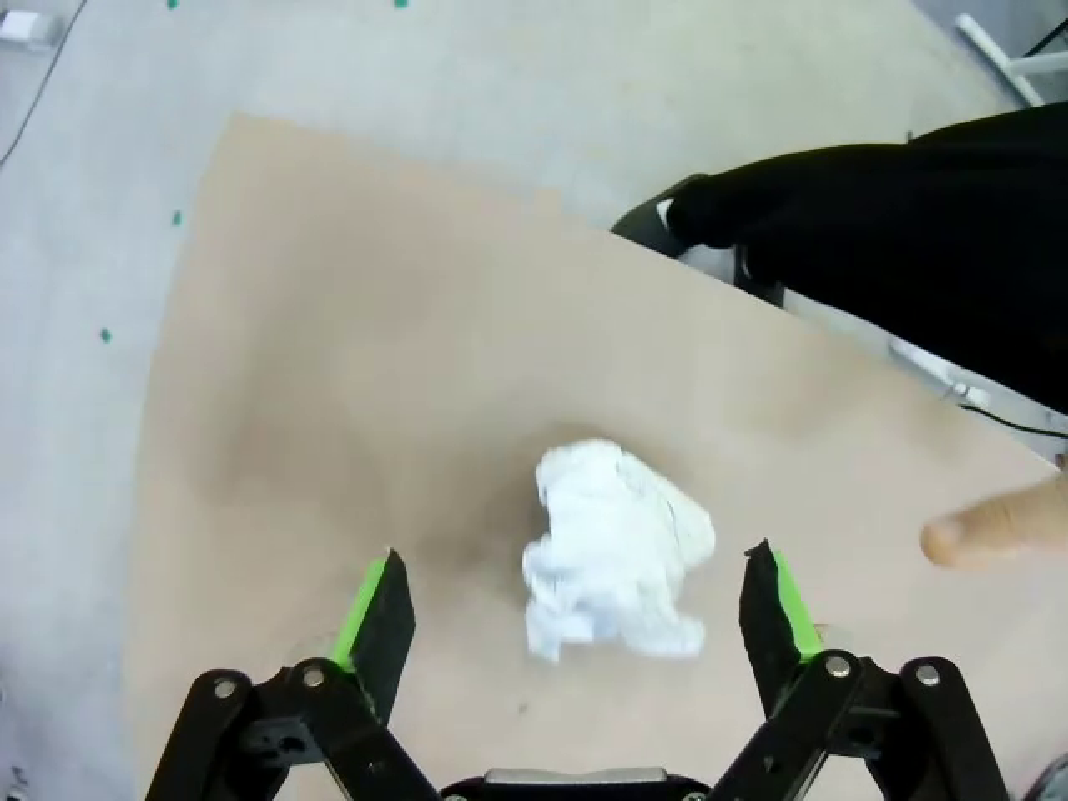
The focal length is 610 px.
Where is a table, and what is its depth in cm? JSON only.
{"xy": [369, 419], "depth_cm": 15.2}
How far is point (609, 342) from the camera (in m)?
0.164
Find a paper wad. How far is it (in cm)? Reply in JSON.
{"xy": [616, 573], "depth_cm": 13.9}
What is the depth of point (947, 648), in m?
0.245
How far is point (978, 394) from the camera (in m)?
1.311
